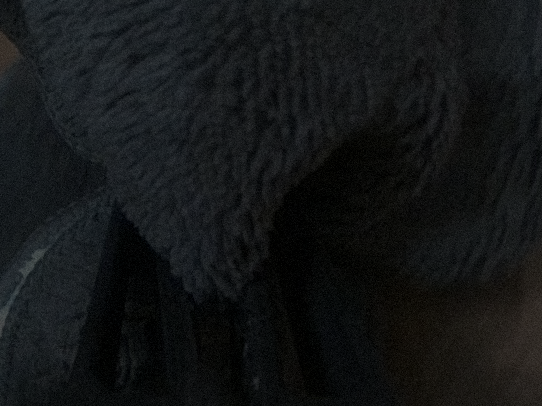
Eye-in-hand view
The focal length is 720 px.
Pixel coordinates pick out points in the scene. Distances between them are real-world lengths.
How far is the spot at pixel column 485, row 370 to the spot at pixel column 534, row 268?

2.3 centimetres

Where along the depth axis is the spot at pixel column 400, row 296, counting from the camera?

15.5 centimetres

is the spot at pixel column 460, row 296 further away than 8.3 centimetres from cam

Yes

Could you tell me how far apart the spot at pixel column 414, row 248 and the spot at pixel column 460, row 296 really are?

2.2 centimetres

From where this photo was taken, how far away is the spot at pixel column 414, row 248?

13.6 centimetres

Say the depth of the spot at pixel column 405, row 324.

15.6 centimetres

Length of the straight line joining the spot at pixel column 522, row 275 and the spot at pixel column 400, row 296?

2.3 centimetres

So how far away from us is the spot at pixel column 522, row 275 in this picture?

14.7 centimetres

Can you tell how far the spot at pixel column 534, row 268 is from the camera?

14.5 centimetres

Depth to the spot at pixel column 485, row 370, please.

15.2 centimetres

